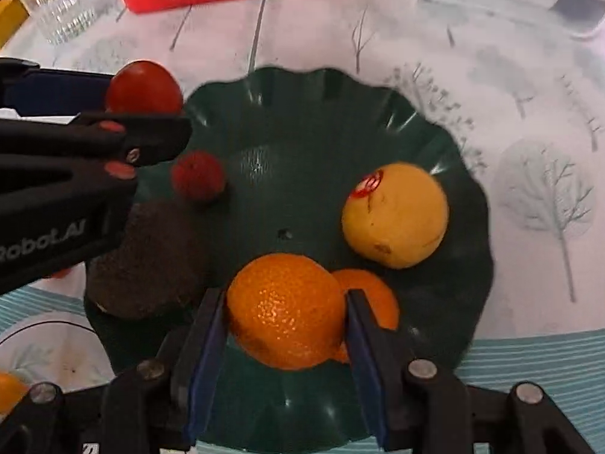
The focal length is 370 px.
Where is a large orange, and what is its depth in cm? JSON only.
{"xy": [287, 308], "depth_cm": 10.2}
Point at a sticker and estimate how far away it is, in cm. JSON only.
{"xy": [367, 184], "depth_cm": 17.7}
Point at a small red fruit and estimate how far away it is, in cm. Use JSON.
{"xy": [197, 175], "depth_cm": 21.6}
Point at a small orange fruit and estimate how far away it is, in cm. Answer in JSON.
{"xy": [3, 391], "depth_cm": 16.1}
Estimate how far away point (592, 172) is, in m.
0.21
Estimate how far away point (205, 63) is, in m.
0.31
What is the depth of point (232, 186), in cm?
23.3
